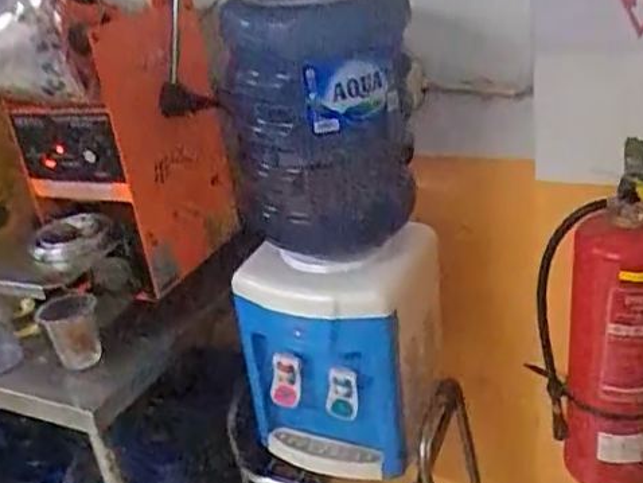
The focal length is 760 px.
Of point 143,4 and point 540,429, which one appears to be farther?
point 540,429

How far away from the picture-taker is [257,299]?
121.8 cm

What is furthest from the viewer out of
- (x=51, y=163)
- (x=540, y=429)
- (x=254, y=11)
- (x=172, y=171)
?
(x=540, y=429)

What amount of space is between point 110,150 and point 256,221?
294 millimetres

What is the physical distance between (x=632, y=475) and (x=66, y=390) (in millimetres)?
897

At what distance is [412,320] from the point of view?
4.441 feet

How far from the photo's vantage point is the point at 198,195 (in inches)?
54.34

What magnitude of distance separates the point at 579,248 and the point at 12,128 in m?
0.890

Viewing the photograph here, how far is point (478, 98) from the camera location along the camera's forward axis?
1.368m

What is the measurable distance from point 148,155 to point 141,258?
0.795 feet

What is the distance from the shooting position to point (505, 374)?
156.2 centimetres

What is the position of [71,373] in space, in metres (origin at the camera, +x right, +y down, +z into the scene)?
(-0.391, 0.206, 1.206)

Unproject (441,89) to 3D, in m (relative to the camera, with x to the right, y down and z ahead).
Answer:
(0.229, -0.289, 1.447)

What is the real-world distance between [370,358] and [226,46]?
0.537m

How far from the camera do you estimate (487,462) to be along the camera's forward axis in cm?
170.0

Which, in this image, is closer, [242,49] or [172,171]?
[242,49]

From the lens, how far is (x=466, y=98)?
55.42 inches

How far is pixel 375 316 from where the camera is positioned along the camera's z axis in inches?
45.22

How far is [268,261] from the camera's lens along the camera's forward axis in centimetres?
123.6

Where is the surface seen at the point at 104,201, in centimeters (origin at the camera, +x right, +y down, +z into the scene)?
(-34.9, -6.5, 123.2)

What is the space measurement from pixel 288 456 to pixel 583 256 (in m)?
0.621

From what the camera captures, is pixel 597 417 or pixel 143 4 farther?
pixel 143 4

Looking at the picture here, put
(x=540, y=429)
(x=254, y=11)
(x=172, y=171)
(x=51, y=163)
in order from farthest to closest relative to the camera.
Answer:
(x=540, y=429) > (x=172, y=171) > (x=51, y=163) > (x=254, y=11)
